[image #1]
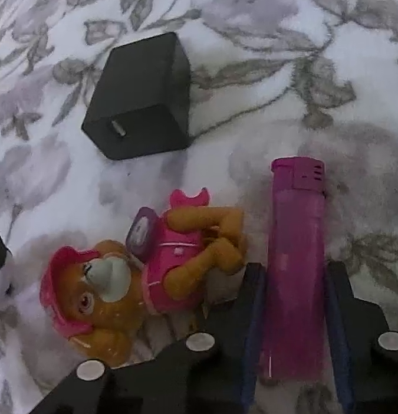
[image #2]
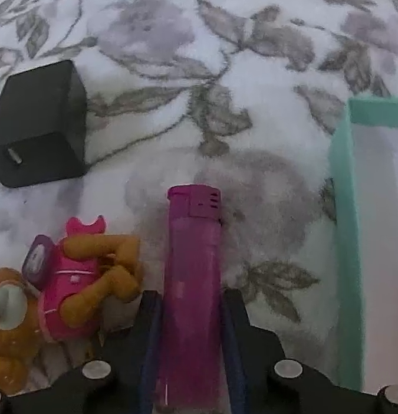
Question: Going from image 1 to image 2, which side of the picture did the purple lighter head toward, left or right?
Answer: left

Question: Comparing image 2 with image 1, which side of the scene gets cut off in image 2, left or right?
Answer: left

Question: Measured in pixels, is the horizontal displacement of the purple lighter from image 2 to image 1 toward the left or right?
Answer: right

